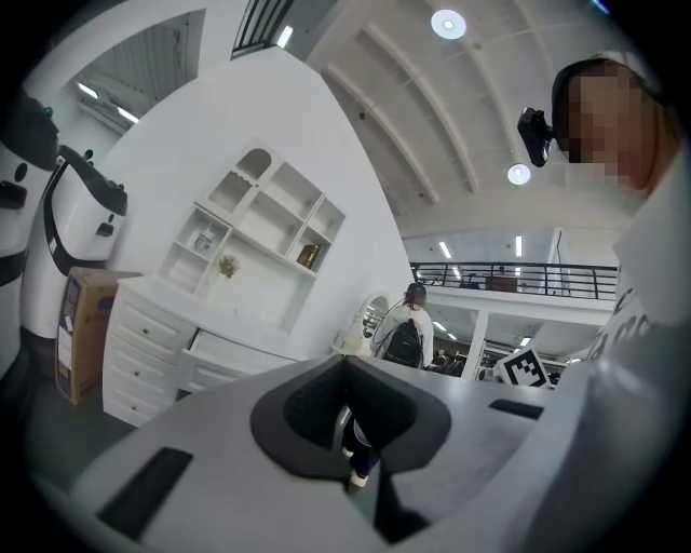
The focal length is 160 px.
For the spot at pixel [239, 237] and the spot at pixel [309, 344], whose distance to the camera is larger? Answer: the spot at pixel [309, 344]
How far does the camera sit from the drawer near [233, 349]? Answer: 0.68 metres
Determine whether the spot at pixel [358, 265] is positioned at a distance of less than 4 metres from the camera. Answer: yes
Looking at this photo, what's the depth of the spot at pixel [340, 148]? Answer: 1.61 metres
